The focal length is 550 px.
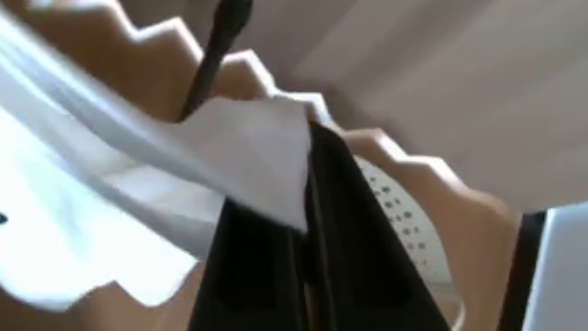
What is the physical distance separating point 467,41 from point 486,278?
714 mm

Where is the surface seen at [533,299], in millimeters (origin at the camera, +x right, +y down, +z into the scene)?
(603, 341, 1417)

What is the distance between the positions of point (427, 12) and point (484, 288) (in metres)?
0.798

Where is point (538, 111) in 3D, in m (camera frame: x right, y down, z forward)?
(0.499, -0.110, 1.147)

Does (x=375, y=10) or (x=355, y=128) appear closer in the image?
(x=375, y=10)

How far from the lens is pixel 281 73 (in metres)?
1.365

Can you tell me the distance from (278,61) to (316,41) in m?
0.156

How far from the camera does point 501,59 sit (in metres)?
1.043

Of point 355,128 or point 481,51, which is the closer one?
point 481,51

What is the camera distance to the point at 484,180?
146.5cm

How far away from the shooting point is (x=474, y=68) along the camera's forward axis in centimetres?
109.0

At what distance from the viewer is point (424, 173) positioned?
1494mm

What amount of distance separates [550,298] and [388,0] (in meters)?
0.854

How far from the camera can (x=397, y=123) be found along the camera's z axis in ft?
4.547

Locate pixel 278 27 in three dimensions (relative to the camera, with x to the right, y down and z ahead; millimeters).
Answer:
(-37, -305, 1200)

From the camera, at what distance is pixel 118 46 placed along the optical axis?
1325 mm

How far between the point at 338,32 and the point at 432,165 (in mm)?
536

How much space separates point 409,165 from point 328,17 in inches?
21.49

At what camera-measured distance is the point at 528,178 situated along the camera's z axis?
1387 millimetres

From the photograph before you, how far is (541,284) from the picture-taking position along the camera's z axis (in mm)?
1412
